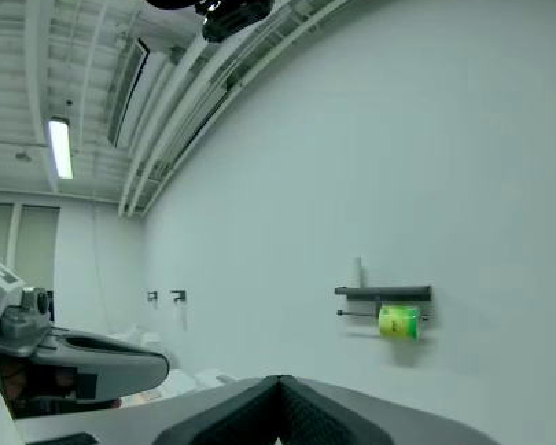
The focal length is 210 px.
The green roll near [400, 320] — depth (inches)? 18.0 inches.
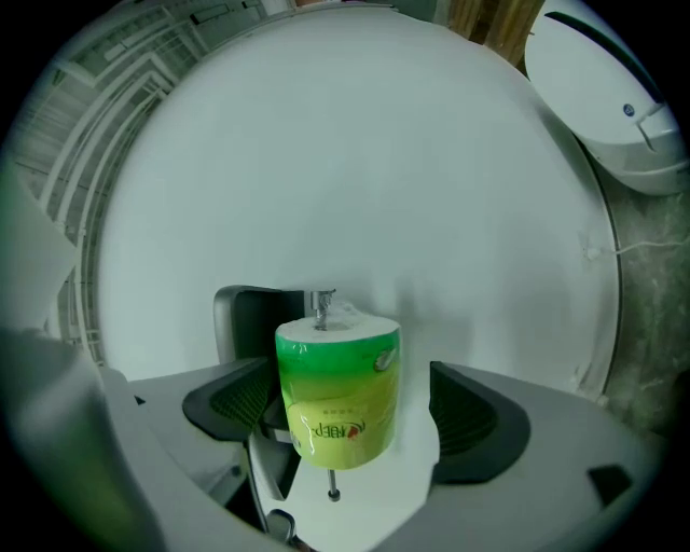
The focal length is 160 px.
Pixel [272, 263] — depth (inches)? 8.0 inches.
